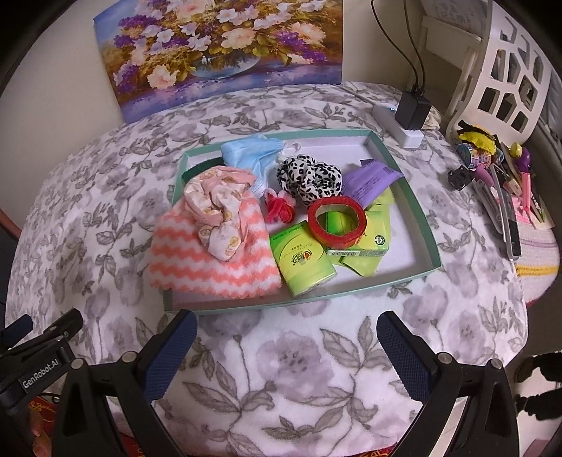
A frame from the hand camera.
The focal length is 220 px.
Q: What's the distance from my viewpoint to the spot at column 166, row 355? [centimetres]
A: 7.2 cm
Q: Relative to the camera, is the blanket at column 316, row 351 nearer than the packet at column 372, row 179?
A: Yep
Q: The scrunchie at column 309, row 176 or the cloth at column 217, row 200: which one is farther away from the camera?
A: The scrunchie
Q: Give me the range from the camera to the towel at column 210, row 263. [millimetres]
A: 180 mm
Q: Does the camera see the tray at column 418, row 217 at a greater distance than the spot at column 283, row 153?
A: Nope
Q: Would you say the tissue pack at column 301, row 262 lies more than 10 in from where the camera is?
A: Nope
